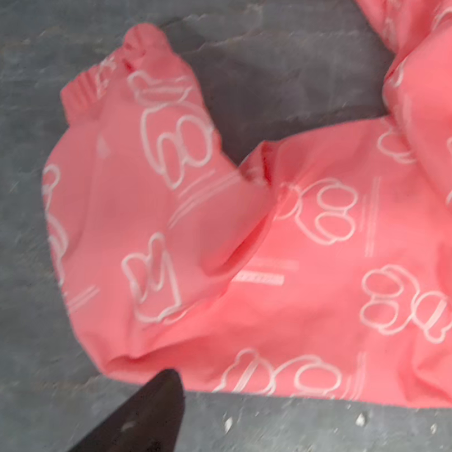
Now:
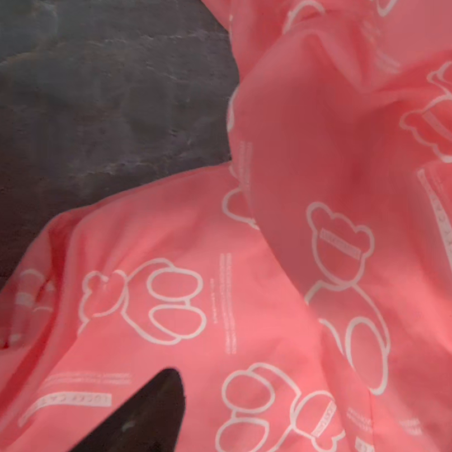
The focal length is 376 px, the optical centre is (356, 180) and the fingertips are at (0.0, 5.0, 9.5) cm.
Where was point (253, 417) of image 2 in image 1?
[388, 300]
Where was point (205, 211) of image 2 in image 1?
[364, 147]
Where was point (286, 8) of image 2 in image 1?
[434, 13]
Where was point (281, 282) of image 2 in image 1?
[414, 201]
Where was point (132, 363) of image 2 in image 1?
[300, 254]
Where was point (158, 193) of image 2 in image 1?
[331, 132]
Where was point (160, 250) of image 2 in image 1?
[329, 172]
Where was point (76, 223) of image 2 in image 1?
[276, 148]
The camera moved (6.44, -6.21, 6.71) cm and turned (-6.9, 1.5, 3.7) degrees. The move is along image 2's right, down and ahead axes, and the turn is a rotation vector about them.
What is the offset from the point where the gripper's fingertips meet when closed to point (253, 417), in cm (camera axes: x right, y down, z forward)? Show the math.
Same point in image 1: (388, 300)
Lens distortion: small
Without the rotation = (388, 300) rotated by (6.9, -1.5, -3.7) degrees = (383, 250)
Shift in y = 250 - 417 = -167 px
Pixels from centre = 250 - 180 = 70 px
Depth = (focal length * move down - pixels from centre * move ahead) / shift = (376 * (-6.21) - 70 * 6.71) / (-167) = (-2334.96 - 469.7) / (-167) = -2804.66 / (-167) = 16.8 cm
Right of the camera ≈ -4.6 cm
Down from the camera ≈ 9.9 cm
From the fingertips = (right, down, depth) - fingertips = (-4.6, 9.9, 16.8) - (0.0, 5.0, 9.5) = (-4.6, 4.9, 7.3) cm
Is that point where the fingertips would close? no
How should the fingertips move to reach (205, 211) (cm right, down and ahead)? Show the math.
Same point in image 1: (364, 147)
Lens distortion: small
Without the rotation = (364, 147) rotated by (6.9, -1.5, -3.7) degrees = (351, 101)
Shift in x = 351 - 205 = 146 px
Pixels from centre = 351 - 356 = -5 px
Depth = (focal length * move right - pixels from centre * move ahead) / shift = (376 * 6.44 - (-5) * 6.71) / 146 = (2421.44 - (-33.55)) / 146 = 2454.99 / 146 = 16.8 cm
Right of the camera = (x - centre x) * depth / focal length = (205 - 356) * 16.8 / 376 = -6.7 cm
Down from the camera = (y - centre y) * depth / focal length = (211 - 180) * 16.8 / 376 = 1.4 cm
From the fingertips = (right, down, depth) - fingertips = (-6.7, 1.4, 16.8) - (0.0, 5.0, 9.5) = (-6.7, -3.6, 7.3) cm
Is that point where the fingertips would close? no
